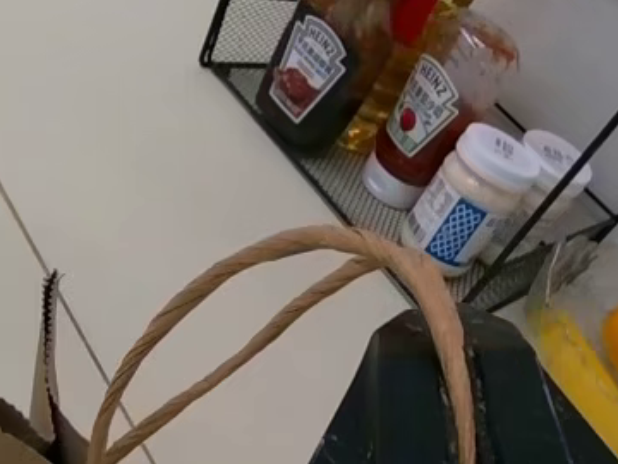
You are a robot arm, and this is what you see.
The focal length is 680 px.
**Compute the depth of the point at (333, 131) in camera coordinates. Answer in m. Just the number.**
0.505

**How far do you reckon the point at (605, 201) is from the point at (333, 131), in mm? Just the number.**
224

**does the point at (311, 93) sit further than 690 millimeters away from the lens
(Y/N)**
N

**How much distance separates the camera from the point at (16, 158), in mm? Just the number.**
397

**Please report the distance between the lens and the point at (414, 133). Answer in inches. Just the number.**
18.9

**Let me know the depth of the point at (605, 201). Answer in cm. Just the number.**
52.6

